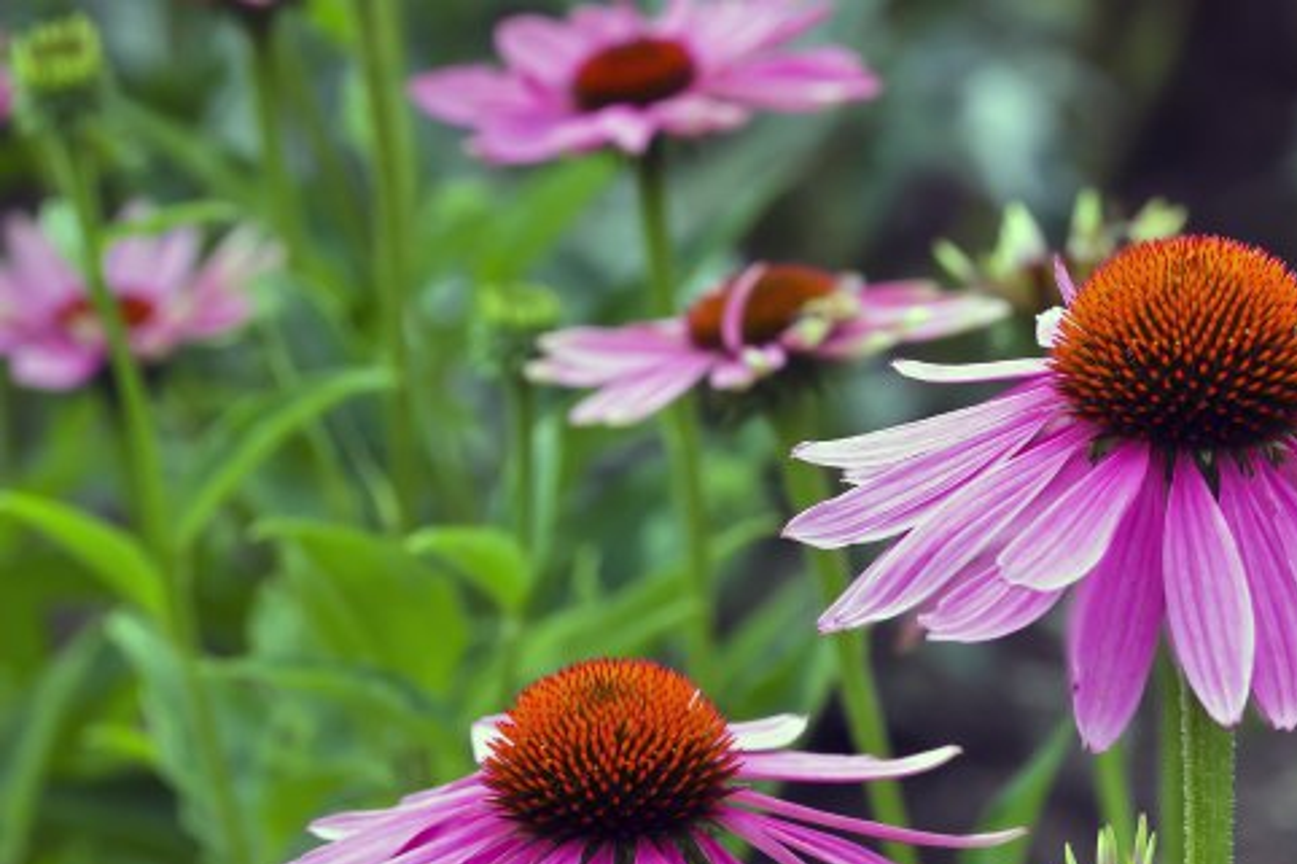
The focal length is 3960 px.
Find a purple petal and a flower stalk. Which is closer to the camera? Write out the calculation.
Purple petal: pixel (1118, 623), depth ~ 46.0 cm
Flower stalk: pixel (676, 421), depth ~ 66.5 cm
Compare the depths: 46.0 < 66.5
Closer to the camera: purple petal
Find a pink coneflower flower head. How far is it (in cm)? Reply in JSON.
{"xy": [1206, 496], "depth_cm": 46.6}
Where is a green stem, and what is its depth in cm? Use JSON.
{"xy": [160, 528], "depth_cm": 69.6}
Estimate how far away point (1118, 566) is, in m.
0.465
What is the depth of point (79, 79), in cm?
69.5
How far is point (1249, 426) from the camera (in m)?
0.479
